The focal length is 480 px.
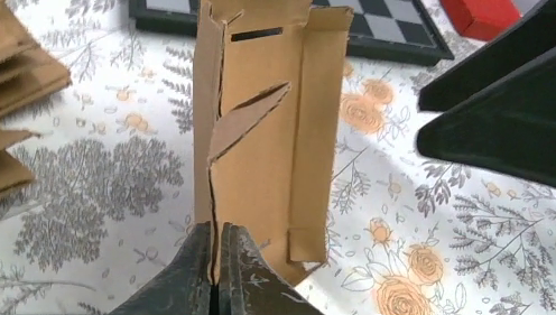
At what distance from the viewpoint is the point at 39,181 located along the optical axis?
0.929ft

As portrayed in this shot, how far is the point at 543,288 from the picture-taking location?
1.240 feet

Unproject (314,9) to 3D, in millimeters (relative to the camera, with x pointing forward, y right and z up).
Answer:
(243, 17, 73)

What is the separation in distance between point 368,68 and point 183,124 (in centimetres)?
20.6

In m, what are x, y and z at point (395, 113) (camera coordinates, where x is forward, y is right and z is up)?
(0.446, 0.103, 0.039)

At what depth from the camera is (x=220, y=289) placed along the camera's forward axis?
0.315ft

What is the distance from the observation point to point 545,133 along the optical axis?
201mm

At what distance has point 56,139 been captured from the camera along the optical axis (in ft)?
1.001

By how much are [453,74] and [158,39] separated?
0.767ft

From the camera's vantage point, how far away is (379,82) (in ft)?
1.536

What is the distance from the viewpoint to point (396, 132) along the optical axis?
43.0 centimetres

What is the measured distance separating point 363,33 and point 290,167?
250mm

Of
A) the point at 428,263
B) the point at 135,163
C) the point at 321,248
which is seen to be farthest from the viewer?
the point at 428,263

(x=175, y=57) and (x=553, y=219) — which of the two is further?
(x=553, y=219)

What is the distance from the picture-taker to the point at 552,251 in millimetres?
407

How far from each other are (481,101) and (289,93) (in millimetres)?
90

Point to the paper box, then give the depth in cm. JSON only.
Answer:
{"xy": [269, 148], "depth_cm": 24.7}

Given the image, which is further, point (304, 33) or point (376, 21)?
point (376, 21)
